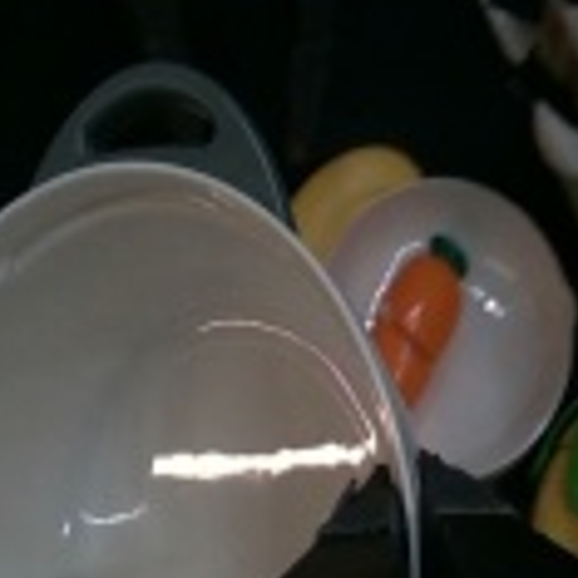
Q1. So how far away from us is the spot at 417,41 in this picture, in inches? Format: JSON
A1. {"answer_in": 18.0}

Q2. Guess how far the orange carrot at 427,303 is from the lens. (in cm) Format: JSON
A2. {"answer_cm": 35.3}

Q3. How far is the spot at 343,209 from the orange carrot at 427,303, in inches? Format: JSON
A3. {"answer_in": 2.3}

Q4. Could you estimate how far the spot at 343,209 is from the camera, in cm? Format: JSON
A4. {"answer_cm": 38.4}

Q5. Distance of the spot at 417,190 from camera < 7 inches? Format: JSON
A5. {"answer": false}

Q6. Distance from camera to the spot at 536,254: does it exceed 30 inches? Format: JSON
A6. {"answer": false}

